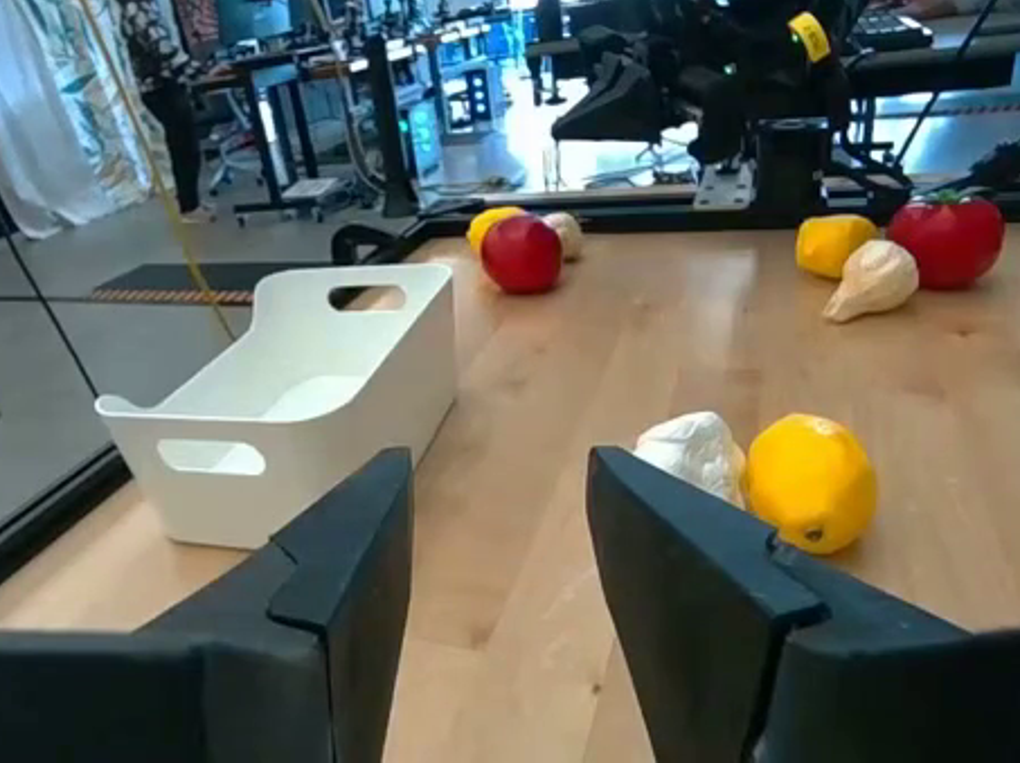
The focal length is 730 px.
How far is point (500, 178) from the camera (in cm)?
440.0
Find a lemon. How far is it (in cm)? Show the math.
Location: (807, 467)
Edge pixels: (762, 433), (860, 531)
Size in the image = √((860 − 762)² + (531 − 433)²) = 139 px
True size ≈ 5.4 cm
Depth = focal length × true size ÷ size in the image = 730 × 5.4 ÷ 139 = 28.4 cm
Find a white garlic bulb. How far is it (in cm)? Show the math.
Location: (687, 446)
Edge pixels: (655, 425), (742, 468)
Size in the image = √((742 − 655)² + (468 − 425)²) = 97 px
True size ≈ 4.1 cm
Depth = focal length × true size ÷ size in the image = 730 × 4.1 ÷ 97 = 30.9 cm
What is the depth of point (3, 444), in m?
2.398
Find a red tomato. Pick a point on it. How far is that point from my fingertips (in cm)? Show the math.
Where the fingertips would meet: at (508, 492), depth ≈ 11.0 cm
Red tomato: at (946, 226), depth ≈ 48.6 cm
Forward = object depth − fingertip depth = 48.6 − 11.0 = 37.6 cm
Right of the fingertips ≈ 33.1 cm
Down from the fingertips ≈ -11.3 cm
Straight-line distance = √(forward² + right² + down²) = √(37.6² + 33.1² + (-11.3)²) = 51.4 cm
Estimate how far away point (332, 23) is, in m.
4.314
